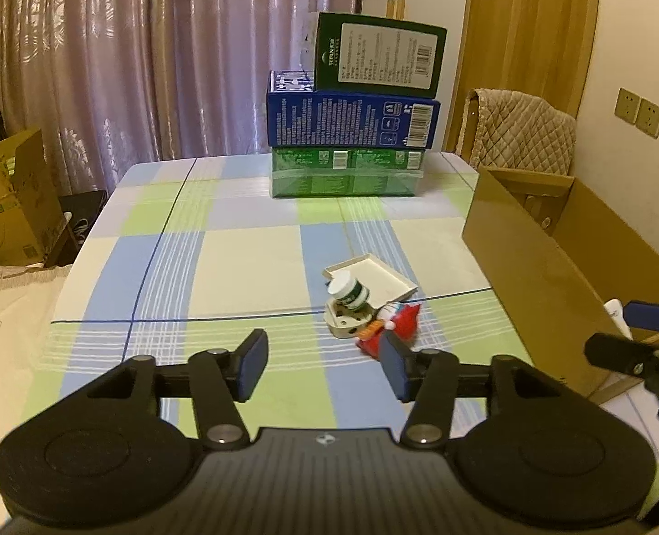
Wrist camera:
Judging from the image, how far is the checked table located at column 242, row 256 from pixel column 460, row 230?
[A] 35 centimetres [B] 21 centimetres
[A] 35 centimetres
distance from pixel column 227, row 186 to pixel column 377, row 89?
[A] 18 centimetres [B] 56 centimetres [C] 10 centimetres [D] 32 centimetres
[D] 32 centimetres
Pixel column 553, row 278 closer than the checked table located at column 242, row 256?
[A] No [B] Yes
[B] Yes
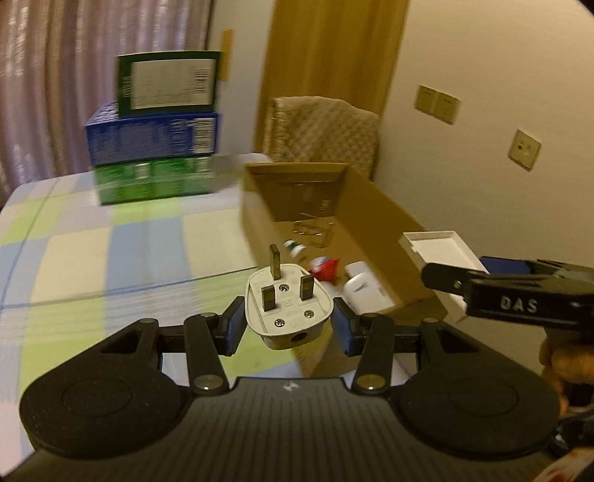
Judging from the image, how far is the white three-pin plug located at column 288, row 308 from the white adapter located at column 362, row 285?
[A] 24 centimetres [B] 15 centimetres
[A] 24 centimetres
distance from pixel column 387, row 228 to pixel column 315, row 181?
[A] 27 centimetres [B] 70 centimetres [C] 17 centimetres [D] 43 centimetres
[C] 17 centimetres
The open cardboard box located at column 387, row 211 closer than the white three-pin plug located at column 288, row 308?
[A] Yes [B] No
[B] No
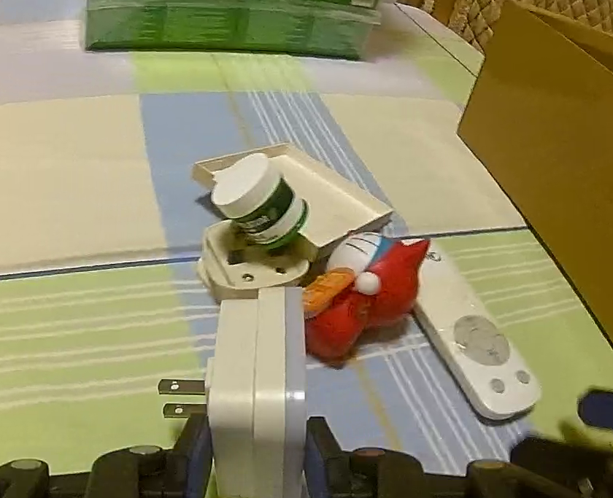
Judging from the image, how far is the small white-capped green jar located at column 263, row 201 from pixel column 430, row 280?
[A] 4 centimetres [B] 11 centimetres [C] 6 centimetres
[B] 11 centimetres
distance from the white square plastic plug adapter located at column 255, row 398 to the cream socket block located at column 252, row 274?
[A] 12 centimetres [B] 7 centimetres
[A] 12 centimetres
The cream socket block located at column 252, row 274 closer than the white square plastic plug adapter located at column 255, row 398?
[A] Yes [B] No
[B] No
